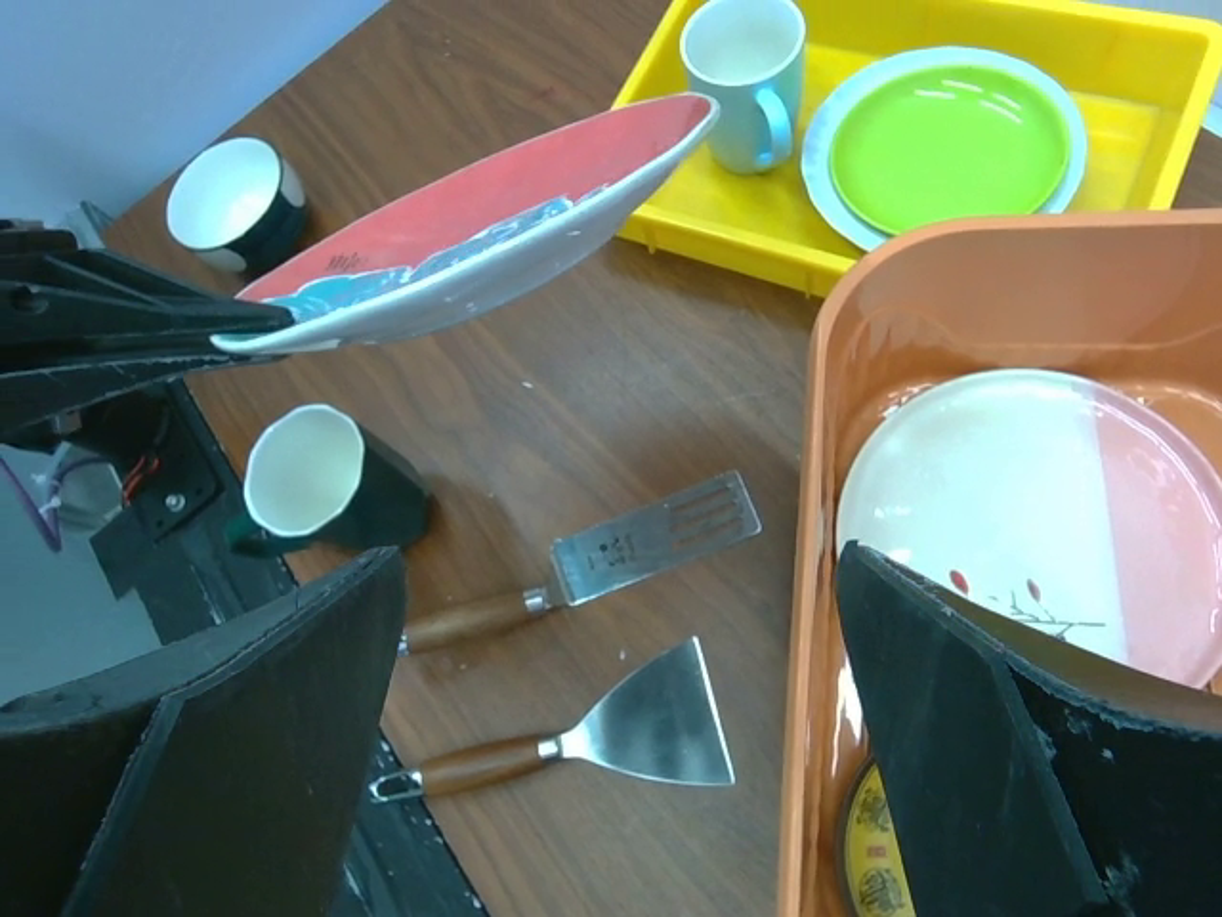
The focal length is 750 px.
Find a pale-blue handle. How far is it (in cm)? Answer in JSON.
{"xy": [770, 104], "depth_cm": 48.2}
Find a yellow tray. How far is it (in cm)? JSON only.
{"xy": [1138, 71], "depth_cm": 50.3}
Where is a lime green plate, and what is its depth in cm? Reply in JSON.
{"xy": [948, 142], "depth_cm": 51.1}
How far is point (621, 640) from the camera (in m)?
0.491
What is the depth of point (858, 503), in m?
0.448
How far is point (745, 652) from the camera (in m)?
0.471
